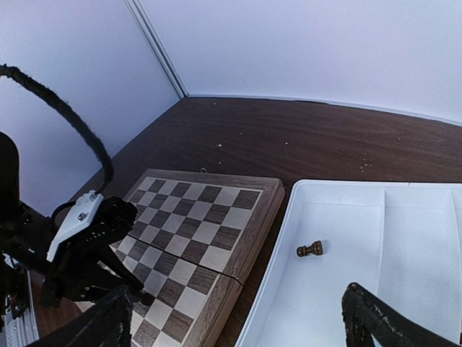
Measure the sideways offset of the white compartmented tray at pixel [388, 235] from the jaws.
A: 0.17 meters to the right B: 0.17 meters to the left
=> A
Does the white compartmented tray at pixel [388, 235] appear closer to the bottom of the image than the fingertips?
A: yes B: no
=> B
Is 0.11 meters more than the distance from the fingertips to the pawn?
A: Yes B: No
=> B
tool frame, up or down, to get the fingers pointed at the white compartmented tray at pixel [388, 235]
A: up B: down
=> B
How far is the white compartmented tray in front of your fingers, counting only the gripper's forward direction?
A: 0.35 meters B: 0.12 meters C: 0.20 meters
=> B
